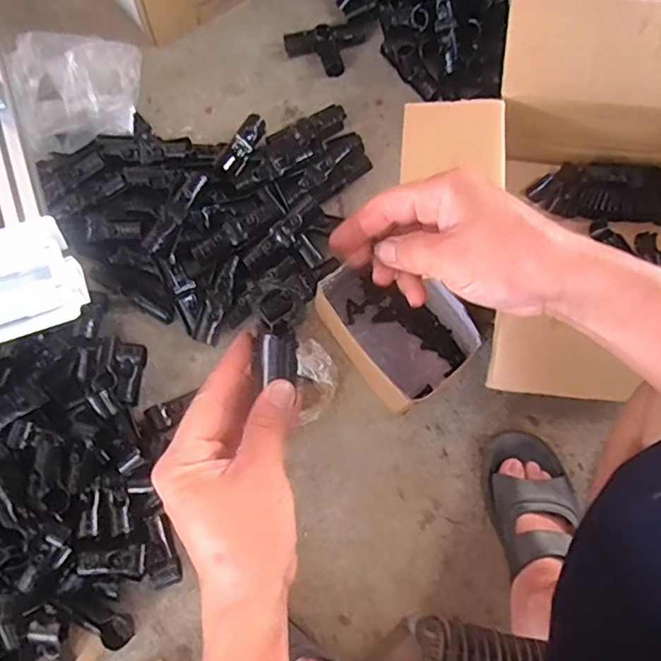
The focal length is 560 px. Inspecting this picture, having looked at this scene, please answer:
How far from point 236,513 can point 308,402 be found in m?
0.445

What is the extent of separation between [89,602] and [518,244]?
2.059 ft

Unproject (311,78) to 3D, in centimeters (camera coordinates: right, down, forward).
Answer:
(-3.3, -42.3, 94.2)

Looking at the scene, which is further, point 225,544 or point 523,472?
point 523,472

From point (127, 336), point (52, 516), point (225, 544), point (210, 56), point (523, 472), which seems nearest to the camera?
point (225, 544)

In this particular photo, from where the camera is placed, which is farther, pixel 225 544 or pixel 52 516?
pixel 52 516

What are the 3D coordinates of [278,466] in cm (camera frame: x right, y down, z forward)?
(-3.0, 7.9, 32.5)

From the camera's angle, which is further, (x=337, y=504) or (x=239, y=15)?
(x=239, y=15)

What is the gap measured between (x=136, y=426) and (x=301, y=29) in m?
0.728

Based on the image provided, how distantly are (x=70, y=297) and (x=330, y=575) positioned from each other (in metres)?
0.447

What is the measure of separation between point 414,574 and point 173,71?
87.0cm

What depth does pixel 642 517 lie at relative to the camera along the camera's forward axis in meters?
0.421

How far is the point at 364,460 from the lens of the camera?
0.739 meters

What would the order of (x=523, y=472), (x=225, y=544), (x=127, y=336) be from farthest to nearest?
(x=127, y=336) → (x=523, y=472) → (x=225, y=544)

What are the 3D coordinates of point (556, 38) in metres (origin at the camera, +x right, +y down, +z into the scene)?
(0.306, -0.396, 0.762)

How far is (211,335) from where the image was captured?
0.748m

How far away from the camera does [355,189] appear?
86.8 centimetres

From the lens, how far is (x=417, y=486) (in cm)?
73.1

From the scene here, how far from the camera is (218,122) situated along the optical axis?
914 millimetres

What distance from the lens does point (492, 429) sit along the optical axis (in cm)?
75.9

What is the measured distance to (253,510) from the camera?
11.99 inches

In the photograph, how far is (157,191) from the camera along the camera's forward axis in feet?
2.671

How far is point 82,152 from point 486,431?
712 mm
